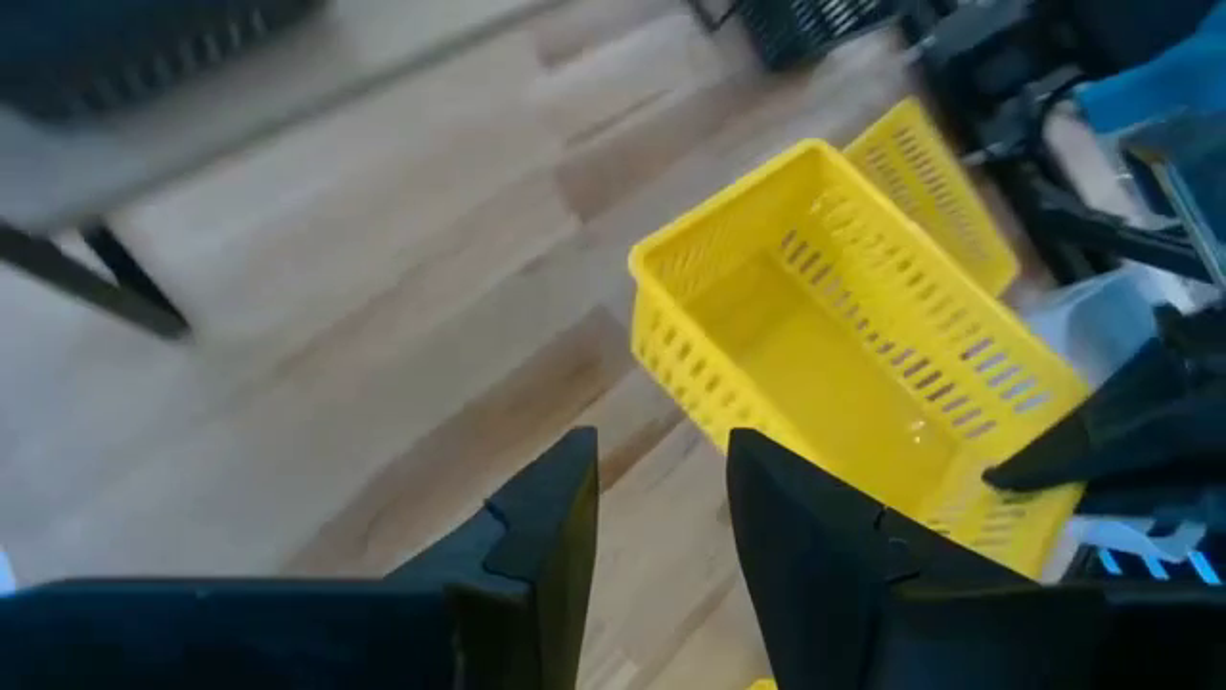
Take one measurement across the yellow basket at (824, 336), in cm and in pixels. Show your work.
True span: about 17.1 cm
Edges: (688, 215), (1047, 549)
Span in pixels = sqrt((1047 - 688)^2 + (549 - 215)^2) = 490 px
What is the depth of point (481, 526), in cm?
6.9
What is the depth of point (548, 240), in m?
0.37
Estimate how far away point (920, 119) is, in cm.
45.2
